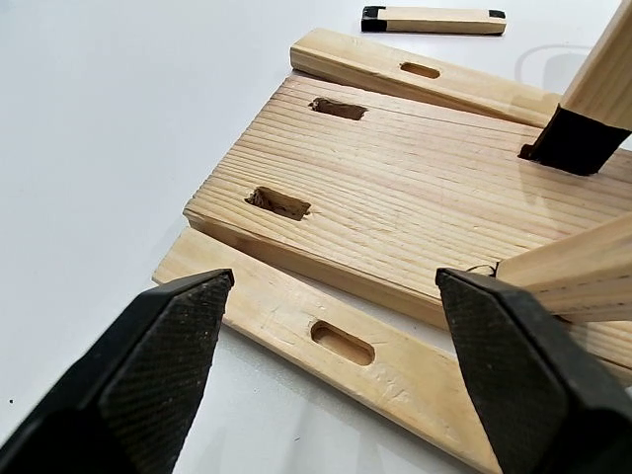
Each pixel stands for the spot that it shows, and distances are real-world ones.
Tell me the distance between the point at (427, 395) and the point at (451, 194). 10.6 centimetres.
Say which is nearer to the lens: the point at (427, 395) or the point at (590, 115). The point at (427, 395).
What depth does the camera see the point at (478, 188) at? 16.9 centimetres.
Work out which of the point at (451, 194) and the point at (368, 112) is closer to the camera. The point at (451, 194).
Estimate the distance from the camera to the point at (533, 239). 15.2 centimetres.
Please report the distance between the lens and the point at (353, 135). 19.4 centimetres.
